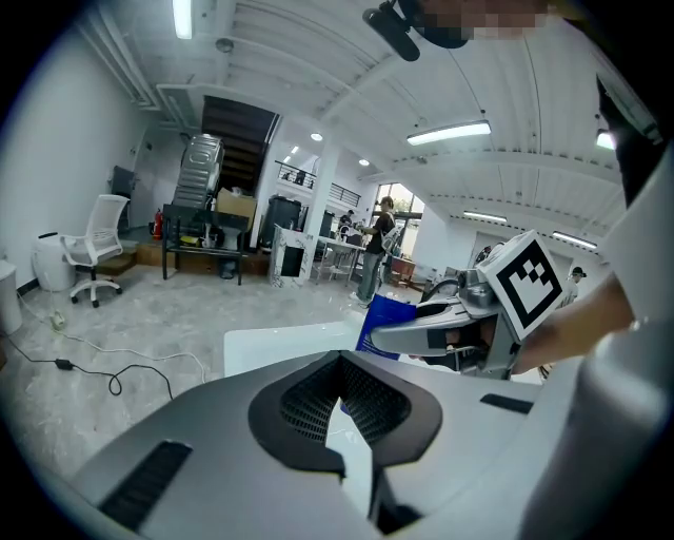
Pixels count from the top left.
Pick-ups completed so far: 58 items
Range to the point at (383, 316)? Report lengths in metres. About 0.17 m.
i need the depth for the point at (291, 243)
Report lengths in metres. That's 2.10 m.
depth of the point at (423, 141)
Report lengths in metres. About 1.76 m from the camera.
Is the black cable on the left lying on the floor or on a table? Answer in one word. Floor
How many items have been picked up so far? So far, 58 items have been picked up.
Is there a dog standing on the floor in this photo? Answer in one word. No
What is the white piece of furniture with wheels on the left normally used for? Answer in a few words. Sitting on
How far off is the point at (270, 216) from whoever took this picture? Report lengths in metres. 2.54 m, roughly.
